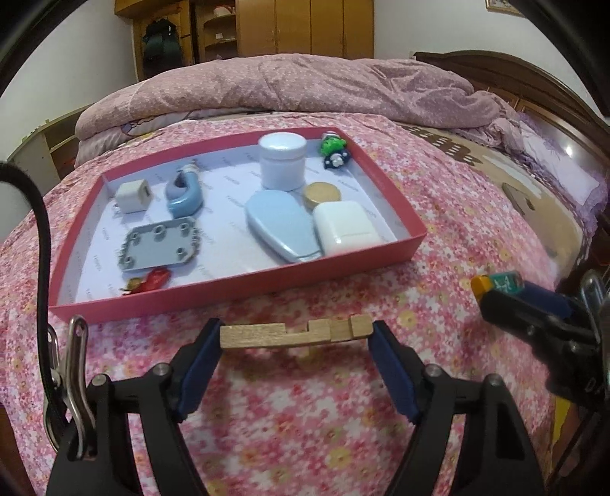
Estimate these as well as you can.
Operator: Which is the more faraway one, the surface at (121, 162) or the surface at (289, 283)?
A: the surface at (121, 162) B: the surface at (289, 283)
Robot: A
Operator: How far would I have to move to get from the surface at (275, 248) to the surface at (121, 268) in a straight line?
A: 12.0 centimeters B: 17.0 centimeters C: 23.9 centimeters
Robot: A
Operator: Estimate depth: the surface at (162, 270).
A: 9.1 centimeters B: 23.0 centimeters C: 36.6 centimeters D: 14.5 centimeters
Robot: D
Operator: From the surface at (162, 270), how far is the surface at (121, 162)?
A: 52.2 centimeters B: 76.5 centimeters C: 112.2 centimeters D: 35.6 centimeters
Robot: D
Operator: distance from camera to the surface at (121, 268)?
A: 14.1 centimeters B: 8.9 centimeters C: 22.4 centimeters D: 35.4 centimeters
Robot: A
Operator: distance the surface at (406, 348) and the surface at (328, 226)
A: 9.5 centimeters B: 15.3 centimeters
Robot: A
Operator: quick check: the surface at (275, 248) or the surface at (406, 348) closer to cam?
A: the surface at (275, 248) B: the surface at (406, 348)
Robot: B
